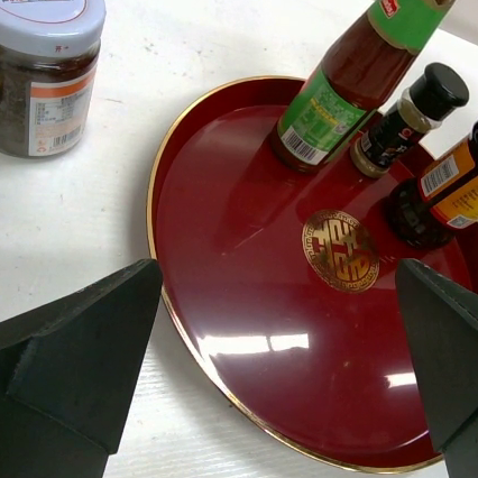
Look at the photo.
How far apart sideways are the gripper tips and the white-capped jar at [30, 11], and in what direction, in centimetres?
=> left: 10.8 centimetres
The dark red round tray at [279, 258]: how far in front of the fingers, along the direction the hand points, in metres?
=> 0.091 metres
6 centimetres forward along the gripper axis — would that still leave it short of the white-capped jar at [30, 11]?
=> yep
